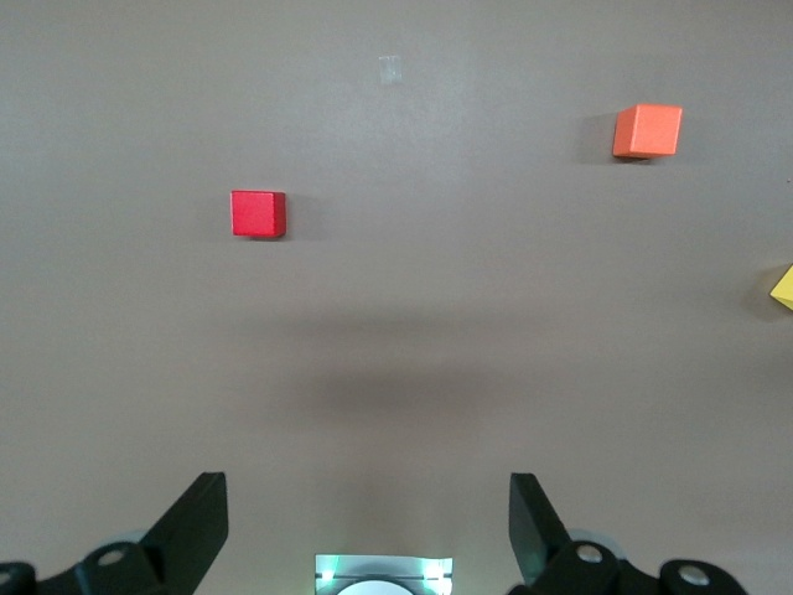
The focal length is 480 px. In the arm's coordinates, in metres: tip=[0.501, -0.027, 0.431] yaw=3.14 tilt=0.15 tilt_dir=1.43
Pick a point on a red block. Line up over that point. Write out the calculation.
Red block: pixel (257, 210)
Where the gripper would land: (399, 268)
Gap right in the picture ≈ -0.154 m
Gap up in the picture ≈ 0.077 m
Picture right, in the arm's axes = (cos(yaw), sin(yaw)) = (cos(3.14), sin(3.14)) = (-1.000, 0.002)
Picture up, in the arm's axes = (-sin(yaw), cos(yaw)) = (-0.002, -1.000)
Move = gap right · picture right + gap up · picture up = -0.154 · (-1.000, 0.002) + 0.077 · (-0.002, -1.000) = (0.154, -0.077) m
New position = tip + move = (0.501, -0.027) + (0.154, -0.077) = (0.655, -0.104) m
Distance to move = √(0.154² + (-0.077)²) = 0.172 m
Lined up already (within 0.02 m)? 0.172 ≥ 0.02, so no
